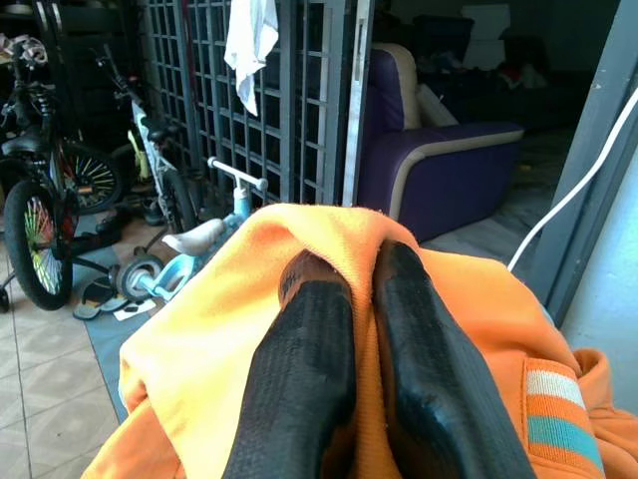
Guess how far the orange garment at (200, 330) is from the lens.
I'd estimate 0.123 meters.

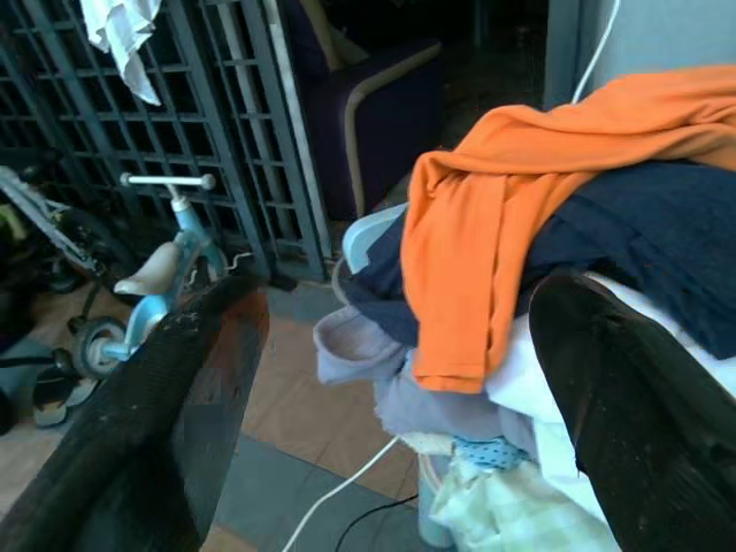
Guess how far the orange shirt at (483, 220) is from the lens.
I'd estimate 0.283 meters.

